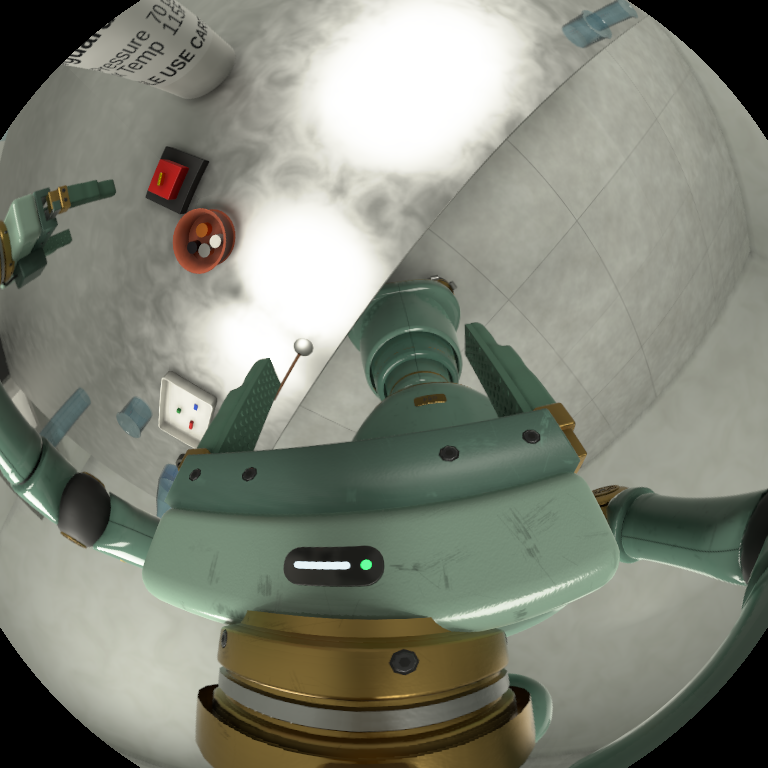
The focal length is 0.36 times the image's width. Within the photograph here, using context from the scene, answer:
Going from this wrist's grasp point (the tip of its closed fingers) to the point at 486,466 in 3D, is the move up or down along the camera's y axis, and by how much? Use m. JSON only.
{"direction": "down", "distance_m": 0.034}

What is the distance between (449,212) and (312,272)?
954 millimetres

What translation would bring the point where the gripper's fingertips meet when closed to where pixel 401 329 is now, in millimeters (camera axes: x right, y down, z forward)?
(60, -139, 618)

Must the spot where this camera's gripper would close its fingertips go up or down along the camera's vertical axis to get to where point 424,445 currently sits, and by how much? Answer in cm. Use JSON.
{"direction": "down", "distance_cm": 3.1}

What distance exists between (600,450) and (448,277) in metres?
2.398

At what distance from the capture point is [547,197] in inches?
36.64

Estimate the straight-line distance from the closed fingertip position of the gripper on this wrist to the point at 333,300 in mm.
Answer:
273

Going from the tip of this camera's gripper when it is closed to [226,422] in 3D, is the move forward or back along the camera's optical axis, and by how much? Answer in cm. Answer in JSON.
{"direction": "back", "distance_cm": 4.8}

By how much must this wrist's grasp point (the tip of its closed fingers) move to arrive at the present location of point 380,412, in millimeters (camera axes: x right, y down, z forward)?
(3, 70, 363)

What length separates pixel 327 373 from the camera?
1.474 meters

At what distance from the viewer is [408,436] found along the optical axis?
6.6cm

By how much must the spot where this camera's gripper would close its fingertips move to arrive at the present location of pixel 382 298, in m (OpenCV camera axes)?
(0.004, -0.299, 0.825)

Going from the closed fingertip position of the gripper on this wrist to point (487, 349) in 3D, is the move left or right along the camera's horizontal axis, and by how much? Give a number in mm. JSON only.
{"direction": "right", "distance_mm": 56}

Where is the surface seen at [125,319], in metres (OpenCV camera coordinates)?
(-0.524, -0.131, 0.368)

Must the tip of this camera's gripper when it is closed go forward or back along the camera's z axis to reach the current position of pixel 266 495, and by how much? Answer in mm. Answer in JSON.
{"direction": "back", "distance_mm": 95}

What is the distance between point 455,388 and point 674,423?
2734 mm

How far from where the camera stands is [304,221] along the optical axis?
0.321 m

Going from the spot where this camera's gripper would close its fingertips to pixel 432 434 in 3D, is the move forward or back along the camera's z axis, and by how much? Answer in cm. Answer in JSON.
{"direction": "back", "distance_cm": 8.6}

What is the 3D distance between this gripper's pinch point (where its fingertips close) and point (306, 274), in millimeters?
278

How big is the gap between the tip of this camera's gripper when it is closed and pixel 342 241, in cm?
26.7
